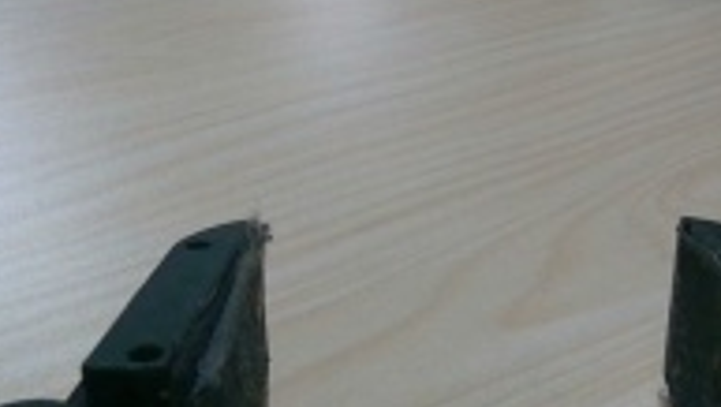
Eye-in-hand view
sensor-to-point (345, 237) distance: 8.9 inches
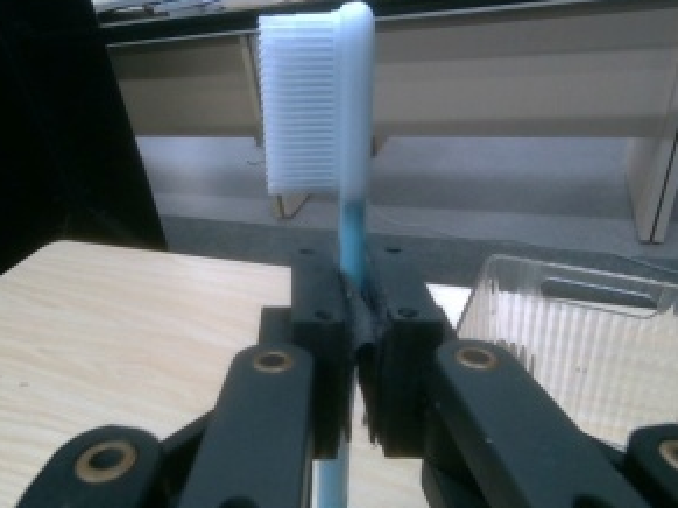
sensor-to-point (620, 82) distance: 53.6 inches
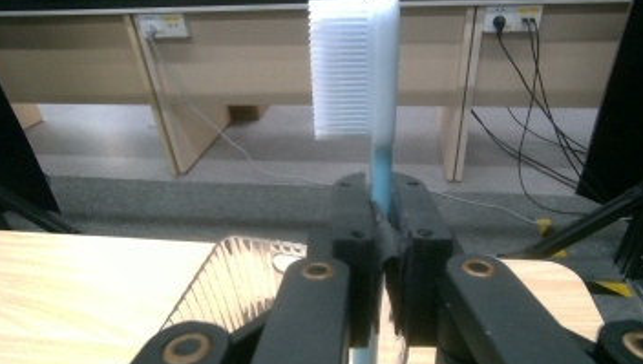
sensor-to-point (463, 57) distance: 53.1 inches
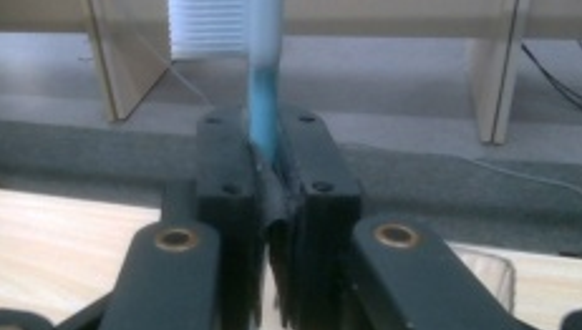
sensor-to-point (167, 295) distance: 2.4 inches
